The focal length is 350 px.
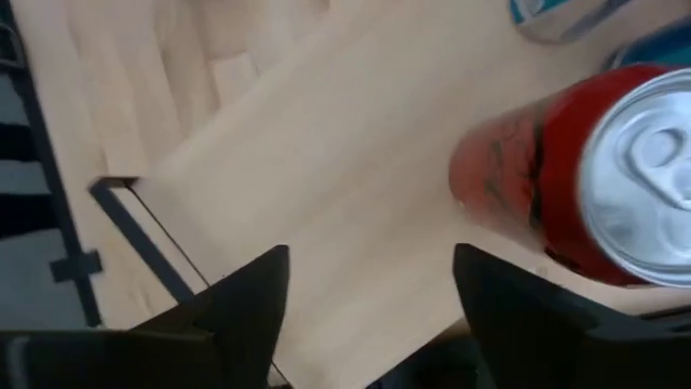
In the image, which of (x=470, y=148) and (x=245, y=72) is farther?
(x=245, y=72)

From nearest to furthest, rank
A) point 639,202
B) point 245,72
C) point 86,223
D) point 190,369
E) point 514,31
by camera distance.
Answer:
point 190,369 → point 639,202 → point 514,31 → point 245,72 → point 86,223

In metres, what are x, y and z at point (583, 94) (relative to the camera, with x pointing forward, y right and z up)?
(0.096, 0.067, 0.028)

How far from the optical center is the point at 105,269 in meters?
0.39

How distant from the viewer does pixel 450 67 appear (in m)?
0.20

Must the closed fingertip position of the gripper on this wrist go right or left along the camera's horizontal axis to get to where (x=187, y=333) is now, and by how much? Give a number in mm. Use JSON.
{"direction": "left", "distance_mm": 36}

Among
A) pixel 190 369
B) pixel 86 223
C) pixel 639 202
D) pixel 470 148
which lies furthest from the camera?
pixel 86 223

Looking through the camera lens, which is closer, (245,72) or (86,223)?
(245,72)

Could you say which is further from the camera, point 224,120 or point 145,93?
point 145,93

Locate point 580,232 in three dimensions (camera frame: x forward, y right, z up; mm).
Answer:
(91, 62, -10)

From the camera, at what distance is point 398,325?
0.22 metres

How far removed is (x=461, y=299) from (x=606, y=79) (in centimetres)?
7.3

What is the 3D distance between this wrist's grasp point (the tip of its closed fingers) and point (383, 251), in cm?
10.9

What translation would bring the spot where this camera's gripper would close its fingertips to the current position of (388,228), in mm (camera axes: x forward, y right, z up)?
(106, 18, -1)

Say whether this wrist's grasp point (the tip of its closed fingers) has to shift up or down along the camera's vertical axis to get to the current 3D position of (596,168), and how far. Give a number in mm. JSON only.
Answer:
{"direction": "up", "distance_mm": 26}

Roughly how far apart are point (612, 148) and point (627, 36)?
0.16 metres

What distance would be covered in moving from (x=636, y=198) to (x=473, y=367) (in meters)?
0.29

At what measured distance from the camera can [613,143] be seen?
8.6cm

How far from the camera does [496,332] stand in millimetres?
83

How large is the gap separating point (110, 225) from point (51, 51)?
19.9 cm

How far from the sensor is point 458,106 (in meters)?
0.21

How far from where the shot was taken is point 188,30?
0.36 meters

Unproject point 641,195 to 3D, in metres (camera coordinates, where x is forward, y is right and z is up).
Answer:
(0.087, 0.075, 0.000)

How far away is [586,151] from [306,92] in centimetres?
16.0

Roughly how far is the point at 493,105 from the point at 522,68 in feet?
0.09

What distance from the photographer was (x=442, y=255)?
0.700 ft

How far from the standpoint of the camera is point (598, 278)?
0.322 feet
